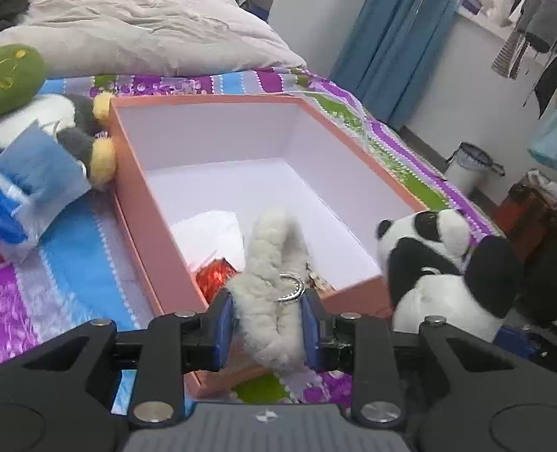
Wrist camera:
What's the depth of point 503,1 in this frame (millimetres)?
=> Looking through the camera, point 503,1 is about 1193 mm away.
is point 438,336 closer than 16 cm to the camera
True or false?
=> true
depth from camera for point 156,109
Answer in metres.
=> Point 156,109 has a depth from the camera of 0.471 m.
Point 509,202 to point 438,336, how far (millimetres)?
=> Measured in 3D, the distance from point 509,202 to point 438,336 is 1747 mm.
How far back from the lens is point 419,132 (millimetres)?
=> From where the picture was taken, point 419,132 is about 2391 mm away.
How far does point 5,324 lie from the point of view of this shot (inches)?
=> Point 5,324 appears at a camera distance of 11.5 in.
